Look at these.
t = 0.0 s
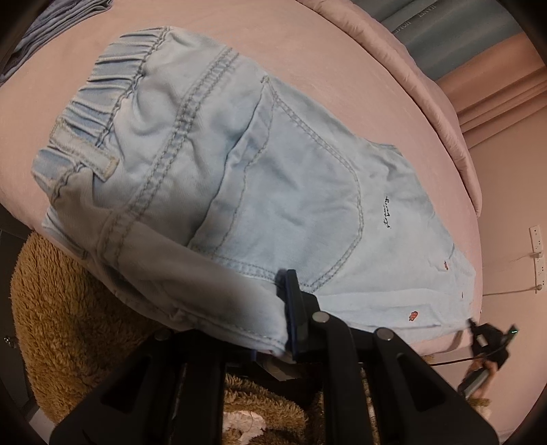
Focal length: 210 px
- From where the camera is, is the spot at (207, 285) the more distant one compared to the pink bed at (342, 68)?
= no
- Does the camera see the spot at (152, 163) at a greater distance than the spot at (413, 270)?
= no
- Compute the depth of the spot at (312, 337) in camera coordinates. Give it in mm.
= 68
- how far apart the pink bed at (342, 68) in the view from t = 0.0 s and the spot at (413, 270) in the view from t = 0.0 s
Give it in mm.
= 303
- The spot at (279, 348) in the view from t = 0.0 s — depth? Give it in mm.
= 67
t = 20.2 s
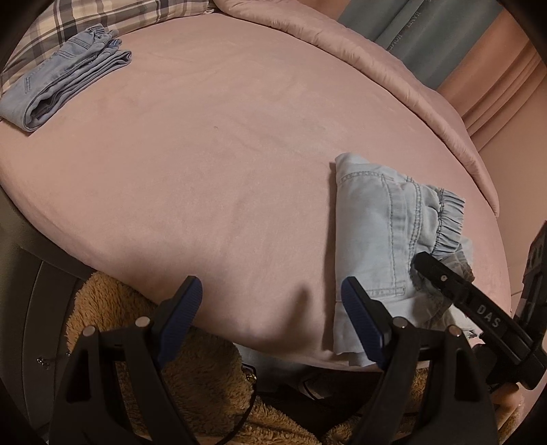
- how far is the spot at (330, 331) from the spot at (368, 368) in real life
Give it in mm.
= 58
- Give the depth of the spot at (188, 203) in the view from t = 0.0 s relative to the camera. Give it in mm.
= 98
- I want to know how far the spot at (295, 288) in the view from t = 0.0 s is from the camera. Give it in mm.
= 94
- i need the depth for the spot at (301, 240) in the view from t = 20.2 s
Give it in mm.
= 160
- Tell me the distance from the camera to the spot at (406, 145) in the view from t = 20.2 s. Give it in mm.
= 346
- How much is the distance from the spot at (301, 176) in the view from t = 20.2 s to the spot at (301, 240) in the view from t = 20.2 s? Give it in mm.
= 63
